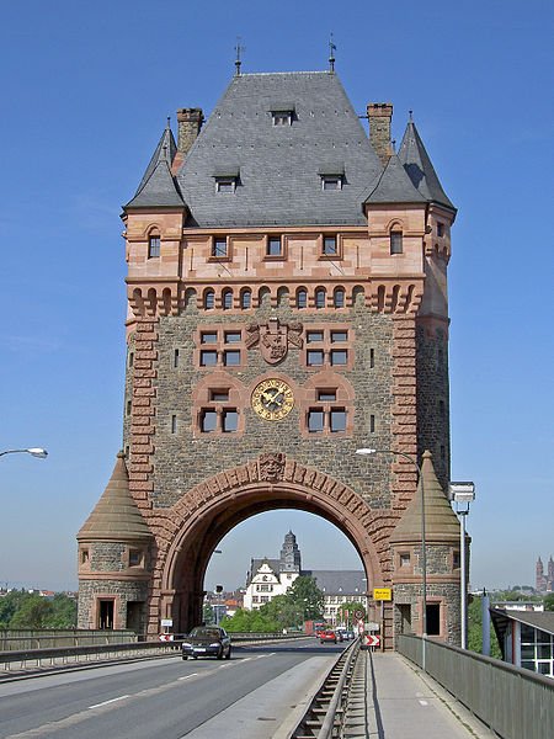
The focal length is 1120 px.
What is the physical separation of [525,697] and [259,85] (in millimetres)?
57847

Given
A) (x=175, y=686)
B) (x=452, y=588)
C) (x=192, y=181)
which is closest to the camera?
(x=175, y=686)

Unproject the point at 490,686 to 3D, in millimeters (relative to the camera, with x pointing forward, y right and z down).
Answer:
(18516, 3540, 5254)

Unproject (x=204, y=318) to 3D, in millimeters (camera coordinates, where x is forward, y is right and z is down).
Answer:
(58812, -3791, -2689)

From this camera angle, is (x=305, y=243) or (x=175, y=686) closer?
(x=175, y=686)

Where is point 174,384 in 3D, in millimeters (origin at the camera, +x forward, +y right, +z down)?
(58156, -5351, 801)

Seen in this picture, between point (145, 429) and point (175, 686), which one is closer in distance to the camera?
point (175, 686)

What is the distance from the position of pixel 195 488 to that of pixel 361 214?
17004mm

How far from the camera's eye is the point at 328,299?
191 feet

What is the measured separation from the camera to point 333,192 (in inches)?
2414

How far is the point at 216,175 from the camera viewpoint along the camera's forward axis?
62.4 meters

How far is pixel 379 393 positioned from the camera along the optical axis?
56875mm

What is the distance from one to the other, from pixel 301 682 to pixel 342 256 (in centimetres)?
3069

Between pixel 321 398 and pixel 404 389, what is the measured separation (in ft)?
14.3

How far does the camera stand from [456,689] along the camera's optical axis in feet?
82.0

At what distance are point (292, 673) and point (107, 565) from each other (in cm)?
1975

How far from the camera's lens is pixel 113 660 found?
41.0 meters

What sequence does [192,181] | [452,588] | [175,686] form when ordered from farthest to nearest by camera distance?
[192,181] > [452,588] > [175,686]

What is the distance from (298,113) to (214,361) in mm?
17170

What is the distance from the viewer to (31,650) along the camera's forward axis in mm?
35938

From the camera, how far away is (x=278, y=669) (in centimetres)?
3969

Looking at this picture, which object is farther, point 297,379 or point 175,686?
point 297,379

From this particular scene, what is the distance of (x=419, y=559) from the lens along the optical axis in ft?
176
